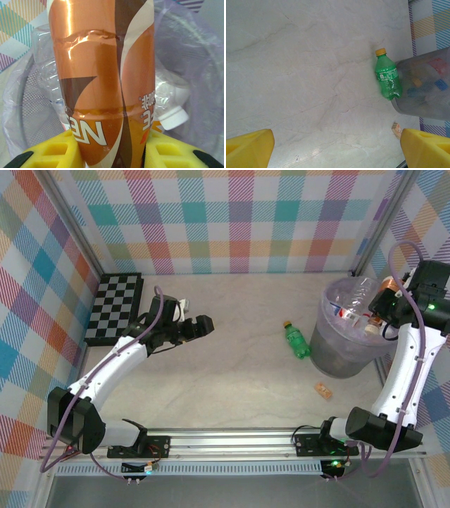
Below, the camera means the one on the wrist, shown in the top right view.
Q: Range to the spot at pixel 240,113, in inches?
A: Approximately 8.5 in.
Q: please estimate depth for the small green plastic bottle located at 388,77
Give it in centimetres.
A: Looks like 40.3 cm.
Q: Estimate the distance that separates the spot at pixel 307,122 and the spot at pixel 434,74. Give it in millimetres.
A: The distance is about 361 mm.
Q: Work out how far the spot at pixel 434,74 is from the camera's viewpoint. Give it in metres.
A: The camera is 0.380 m from the spot at pixel 434,74.
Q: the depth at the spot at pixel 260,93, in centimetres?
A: Around 23.5 cm.
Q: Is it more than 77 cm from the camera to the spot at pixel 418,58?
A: No.
